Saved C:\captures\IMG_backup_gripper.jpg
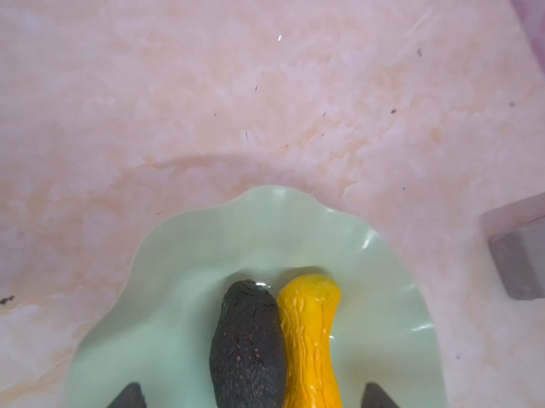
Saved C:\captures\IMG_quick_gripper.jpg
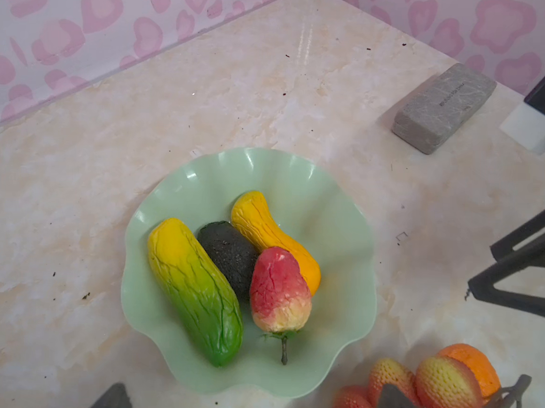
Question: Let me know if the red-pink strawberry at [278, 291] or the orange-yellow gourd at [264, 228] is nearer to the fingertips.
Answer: the red-pink strawberry

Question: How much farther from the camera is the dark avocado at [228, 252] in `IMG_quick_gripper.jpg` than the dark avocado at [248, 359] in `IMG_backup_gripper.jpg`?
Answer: 104mm

